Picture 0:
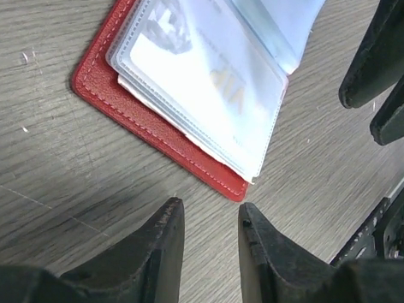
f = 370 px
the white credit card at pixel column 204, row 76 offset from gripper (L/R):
Left by 0.2 cm.
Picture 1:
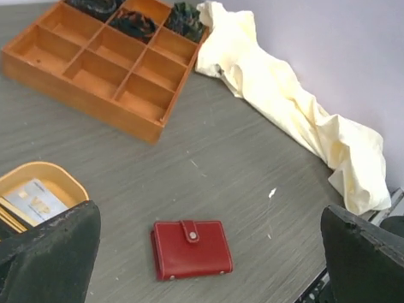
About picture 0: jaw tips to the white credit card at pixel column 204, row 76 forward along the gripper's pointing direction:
4.6 cm.
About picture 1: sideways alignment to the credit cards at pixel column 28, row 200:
Left by 22.2 cm.
